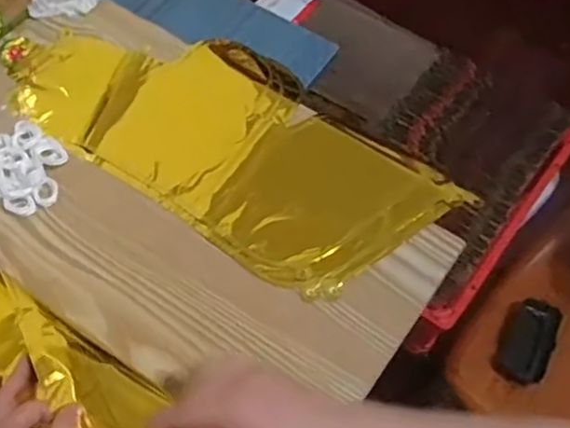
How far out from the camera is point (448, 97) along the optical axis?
0.924m

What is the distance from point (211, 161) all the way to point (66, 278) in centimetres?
17.0

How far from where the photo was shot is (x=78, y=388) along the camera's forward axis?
17.87 inches

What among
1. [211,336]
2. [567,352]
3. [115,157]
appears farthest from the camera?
[567,352]

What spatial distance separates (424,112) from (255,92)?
361 mm

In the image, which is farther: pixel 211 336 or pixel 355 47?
pixel 355 47

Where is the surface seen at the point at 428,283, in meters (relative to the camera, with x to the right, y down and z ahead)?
(0.119, 0.059, 0.545)

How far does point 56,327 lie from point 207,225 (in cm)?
15.8

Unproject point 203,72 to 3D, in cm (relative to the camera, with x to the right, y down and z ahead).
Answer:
(-8.3, -14.1, 63.7)

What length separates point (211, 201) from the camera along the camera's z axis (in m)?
0.573

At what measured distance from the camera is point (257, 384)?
41.0 centimetres

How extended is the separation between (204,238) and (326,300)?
119 mm

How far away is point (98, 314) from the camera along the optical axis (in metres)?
0.513

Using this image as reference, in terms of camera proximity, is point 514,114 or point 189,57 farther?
point 514,114

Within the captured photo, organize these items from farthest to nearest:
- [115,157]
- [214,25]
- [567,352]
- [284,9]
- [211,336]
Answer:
[284,9], [567,352], [214,25], [115,157], [211,336]

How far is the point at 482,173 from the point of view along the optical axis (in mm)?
887

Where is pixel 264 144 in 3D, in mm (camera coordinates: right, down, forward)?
(-20, -65, 599)

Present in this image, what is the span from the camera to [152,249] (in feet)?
1.800

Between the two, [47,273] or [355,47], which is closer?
[47,273]

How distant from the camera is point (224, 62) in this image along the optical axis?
65.4 cm

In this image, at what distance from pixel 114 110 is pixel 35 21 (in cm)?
15.0

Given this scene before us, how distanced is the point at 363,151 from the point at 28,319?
33.4cm

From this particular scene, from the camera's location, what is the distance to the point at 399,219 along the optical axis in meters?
0.571
